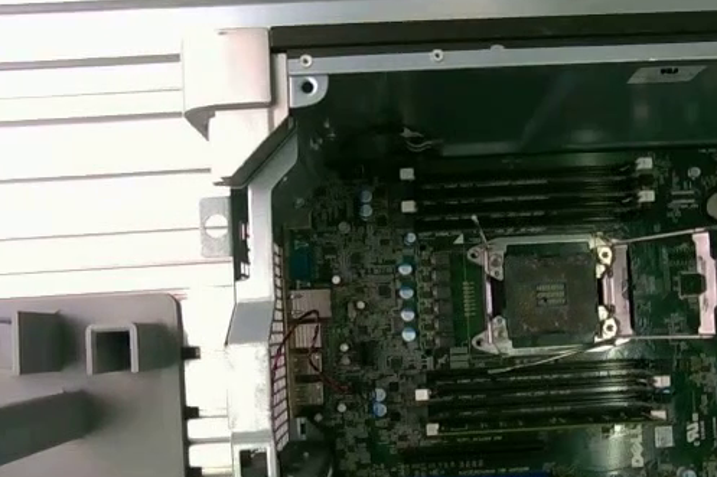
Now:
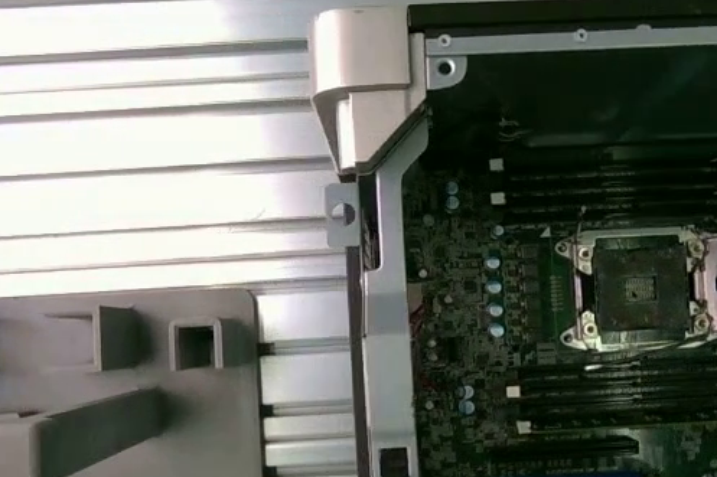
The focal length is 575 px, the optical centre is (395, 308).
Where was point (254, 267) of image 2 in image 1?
[178, 272]
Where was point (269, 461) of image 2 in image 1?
[192, 462]
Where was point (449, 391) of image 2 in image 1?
[363, 394]
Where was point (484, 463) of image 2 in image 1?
[397, 464]
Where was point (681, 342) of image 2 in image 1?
[590, 346]
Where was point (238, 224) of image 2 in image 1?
[164, 230]
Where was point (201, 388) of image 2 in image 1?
[124, 391]
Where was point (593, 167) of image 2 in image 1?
[505, 176]
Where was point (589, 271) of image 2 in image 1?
[500, 277]
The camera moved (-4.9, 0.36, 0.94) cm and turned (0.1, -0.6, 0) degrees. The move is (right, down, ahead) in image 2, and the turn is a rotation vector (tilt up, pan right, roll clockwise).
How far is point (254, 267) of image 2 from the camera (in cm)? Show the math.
Same point in image 1: (178, 272)
Lens distortion: small
With the camera's turn undone = (178, 272) rotated by (-0.1, 0.6, 0) degrees = (185, 273)
Parallax in x = 185 − 254 = -69 px
Pixels from centre = 185 − 395 = -210 px
Depth = (focal length × move right − pixels from centre × move ahead) ÷ parallax = (575 × (-4.9) − (-210) × 0.94) ÷ (-69) = (-2817.5 − (-197.4)) ÷ (-69) = -2620.1 ÷ (-69) = 38.0 cm
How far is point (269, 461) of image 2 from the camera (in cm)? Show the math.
Same point in image 1: (192, 462)
Lens distortion: small
With the camera's turn undone = (192, 462) rotated by (-0.1, 0.6, 0) degrees = (199, 463)
Parallax in x = 199 − 269 = -70 px
Pixels from centre = 199 − 395 = -196 px
Depth = (focal length × move right − pixels from centre × move ahead) ÷ parallax = (575 × (-4.9) − (-196) × 0.94) ÷ (-70) = (-2817.5 − (-184.24)) ÷ (-70) = -2633.26 ÷ (-70) = 37.6 cm
